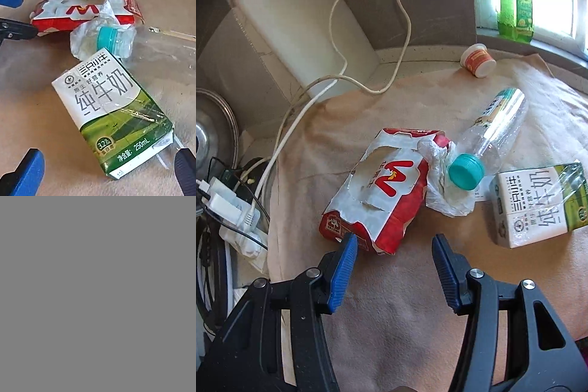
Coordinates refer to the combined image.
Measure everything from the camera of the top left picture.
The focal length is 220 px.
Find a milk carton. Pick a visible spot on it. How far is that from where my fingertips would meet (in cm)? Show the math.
Where the fingertips would meet: at (111, 154), depth: about 12.9 cm
Milk carton: at (114, 106), depth: about 18.0 cm
Forward = object depth - fingertip depth = 18.0 - 12.9 = 5.1 cm
Right of the fingertips: about 0.2 cm
Down from the fingertips: about -2.6 cm
Straight-line distance = sqrt(forward^2 + right^2 + down^2) = sqrt(5.1^2 + 0.2^2 + (-2.6)^2) = 5.7 cm
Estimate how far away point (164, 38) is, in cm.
22.1
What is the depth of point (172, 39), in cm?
22.1
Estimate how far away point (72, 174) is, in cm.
19.2
